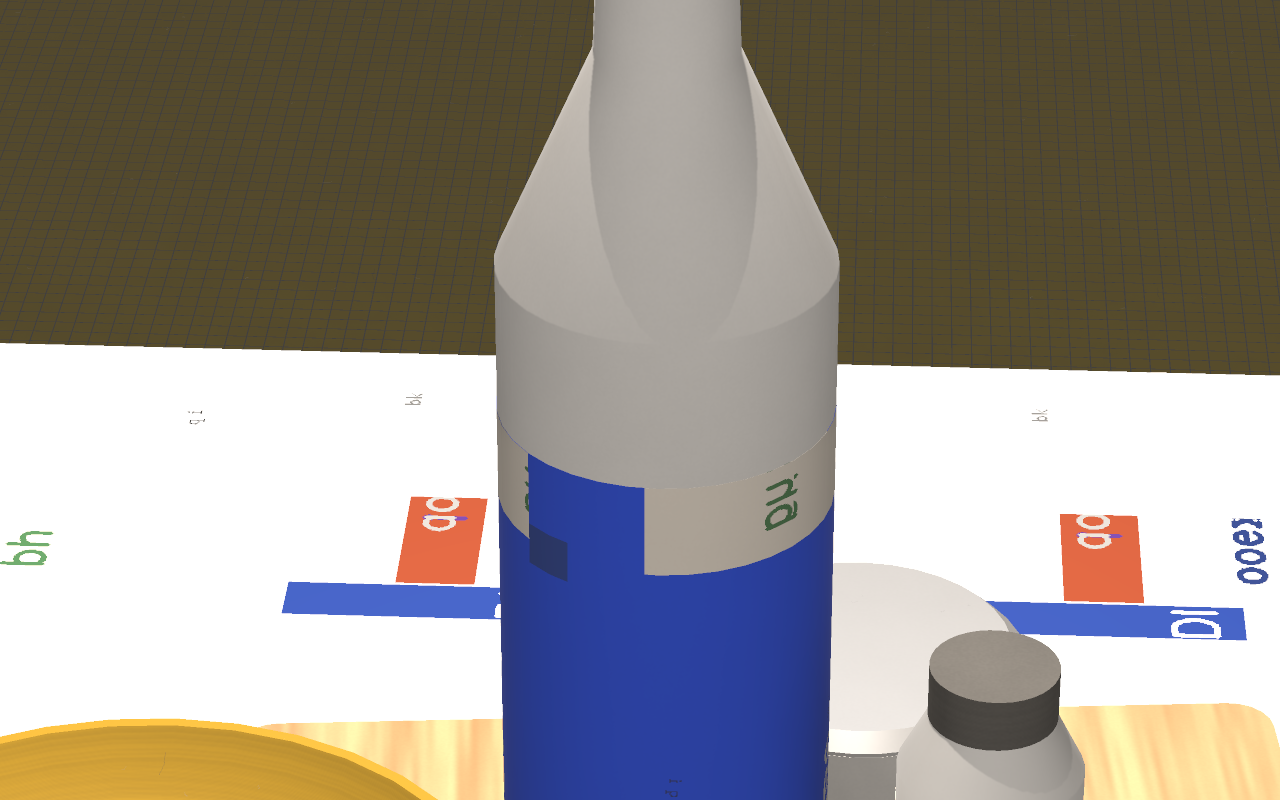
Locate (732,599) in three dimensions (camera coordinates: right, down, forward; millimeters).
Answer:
(20, 44, 1015)

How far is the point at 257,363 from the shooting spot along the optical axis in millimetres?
1348

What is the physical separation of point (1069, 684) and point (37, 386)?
0.327 m

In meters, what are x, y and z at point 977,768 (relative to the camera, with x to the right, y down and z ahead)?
(0.076, 0.083, 1.043)

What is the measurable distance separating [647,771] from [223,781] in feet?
0.420

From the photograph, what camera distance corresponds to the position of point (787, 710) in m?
1.040

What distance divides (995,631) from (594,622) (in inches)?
3.98

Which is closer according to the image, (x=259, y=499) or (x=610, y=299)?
(x=610, y=299)

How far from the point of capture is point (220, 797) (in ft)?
3.646

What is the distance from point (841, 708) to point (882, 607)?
1.86 inches

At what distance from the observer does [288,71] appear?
133.46 inches

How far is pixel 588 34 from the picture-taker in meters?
3.444

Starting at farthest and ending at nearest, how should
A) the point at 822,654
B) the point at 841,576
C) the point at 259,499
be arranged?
the point at 259,499, the point at 841,576, the point at 822,654

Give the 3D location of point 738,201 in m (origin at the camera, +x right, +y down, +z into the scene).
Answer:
(0.021, -0.042, 0.980)

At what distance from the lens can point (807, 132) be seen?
3303 mm

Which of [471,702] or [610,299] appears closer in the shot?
[610,299]

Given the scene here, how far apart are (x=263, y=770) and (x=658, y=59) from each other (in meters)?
0.233

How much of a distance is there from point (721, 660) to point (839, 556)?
0.780 feet

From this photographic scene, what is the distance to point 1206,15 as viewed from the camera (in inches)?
136.65

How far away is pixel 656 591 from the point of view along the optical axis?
39.78 inches

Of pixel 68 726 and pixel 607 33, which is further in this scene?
pixel 68 726

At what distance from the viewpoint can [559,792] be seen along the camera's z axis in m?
1.048

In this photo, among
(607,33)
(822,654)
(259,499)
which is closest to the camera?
(607,33)
